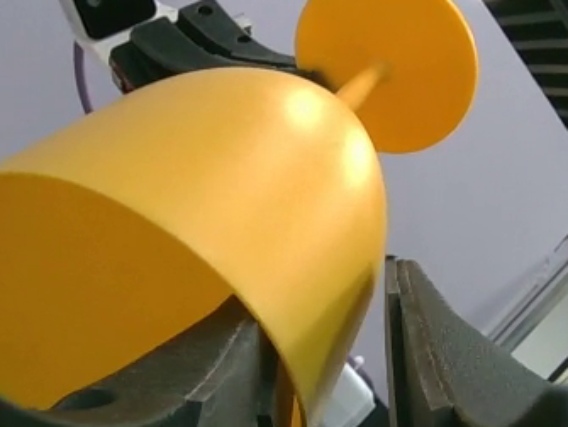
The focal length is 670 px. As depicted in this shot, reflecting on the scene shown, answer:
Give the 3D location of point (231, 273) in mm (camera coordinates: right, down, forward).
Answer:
(-8, 10, 111)

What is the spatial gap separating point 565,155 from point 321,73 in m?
0.806

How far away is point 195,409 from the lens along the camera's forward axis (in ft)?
0.228

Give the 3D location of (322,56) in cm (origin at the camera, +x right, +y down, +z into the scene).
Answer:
(1.6, -6.2, 26.1)

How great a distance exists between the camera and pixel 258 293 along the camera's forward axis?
0.113 meters

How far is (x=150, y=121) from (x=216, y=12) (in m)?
0.225

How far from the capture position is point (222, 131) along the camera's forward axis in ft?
0.449

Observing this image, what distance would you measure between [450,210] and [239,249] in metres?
0.862

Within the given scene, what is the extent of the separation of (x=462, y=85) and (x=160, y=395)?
7.35 inches

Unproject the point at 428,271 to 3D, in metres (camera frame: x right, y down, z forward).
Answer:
(0.212, 0.086, 0.962)

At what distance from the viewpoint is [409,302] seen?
0.357 feet

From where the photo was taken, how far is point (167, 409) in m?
0.068

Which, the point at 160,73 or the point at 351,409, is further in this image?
the point at 351,409

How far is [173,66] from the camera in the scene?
1.043 feet

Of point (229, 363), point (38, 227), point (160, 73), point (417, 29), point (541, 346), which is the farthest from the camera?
point (541, 346)

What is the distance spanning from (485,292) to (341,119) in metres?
0.897

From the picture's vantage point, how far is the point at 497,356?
86 mm

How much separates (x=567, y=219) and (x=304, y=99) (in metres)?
0.944

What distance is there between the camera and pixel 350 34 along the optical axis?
249 millimetres

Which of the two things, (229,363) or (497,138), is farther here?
(497,138)

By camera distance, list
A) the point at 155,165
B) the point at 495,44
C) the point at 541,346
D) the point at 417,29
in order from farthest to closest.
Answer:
the point at 541,346
the point at 495,44
the point at 417,29
the point at 155,165

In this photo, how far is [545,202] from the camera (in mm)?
973

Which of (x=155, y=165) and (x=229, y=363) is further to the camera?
(x=155, y=165)
